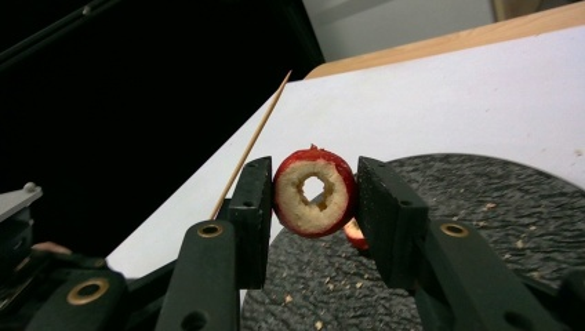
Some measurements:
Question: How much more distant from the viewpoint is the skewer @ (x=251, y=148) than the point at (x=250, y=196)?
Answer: Approximately 38.6 centimetres.

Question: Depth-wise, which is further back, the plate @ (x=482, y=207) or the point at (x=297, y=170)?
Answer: The plate @ (x=482, y=207) lies farther out.

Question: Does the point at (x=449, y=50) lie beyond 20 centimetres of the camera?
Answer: Yes

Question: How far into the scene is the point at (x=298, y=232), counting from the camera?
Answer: The depth is 10.0 centimetres.

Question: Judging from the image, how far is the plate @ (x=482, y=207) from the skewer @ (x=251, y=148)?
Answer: They're about 34.2 centimetres apart.

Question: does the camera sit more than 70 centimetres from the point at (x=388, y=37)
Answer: Yes

